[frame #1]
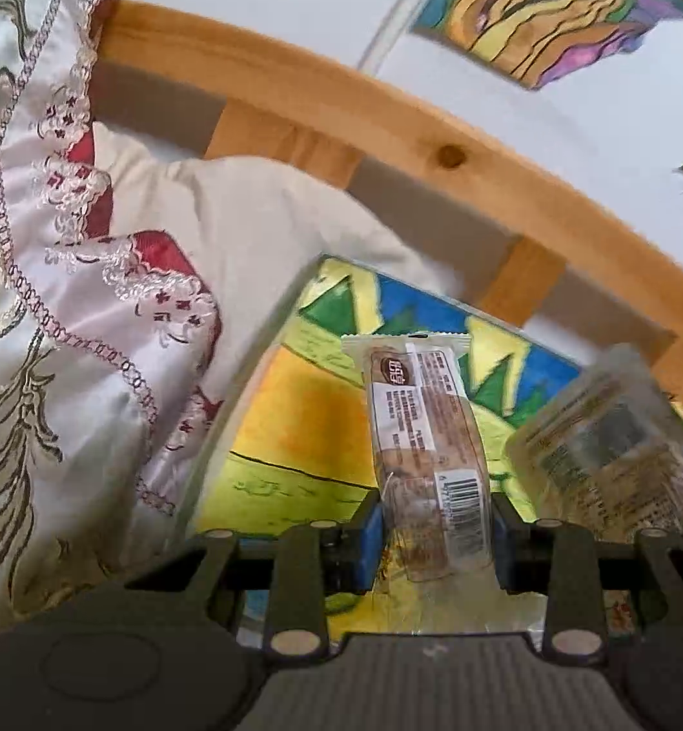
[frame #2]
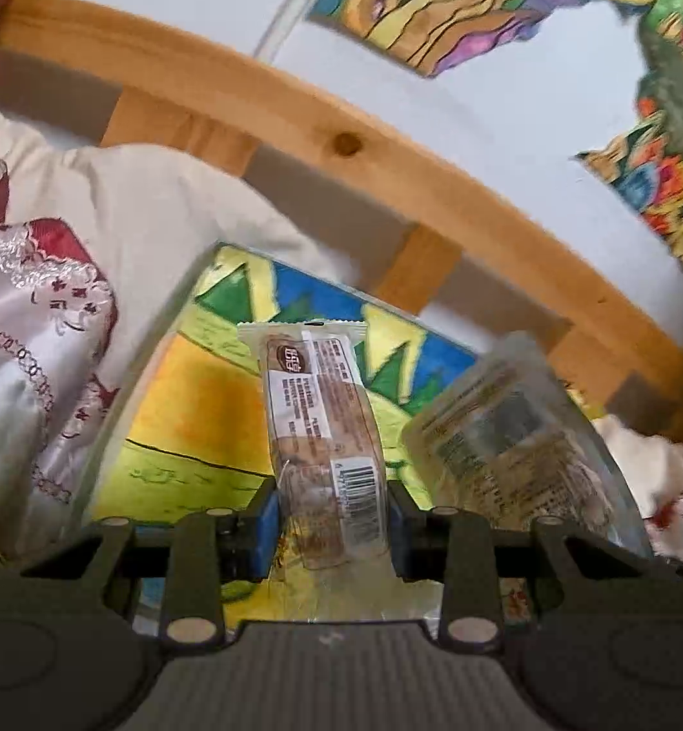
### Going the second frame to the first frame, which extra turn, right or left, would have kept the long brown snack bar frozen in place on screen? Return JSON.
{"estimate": "right"}

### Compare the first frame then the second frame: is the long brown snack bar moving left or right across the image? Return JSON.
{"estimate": "left"}

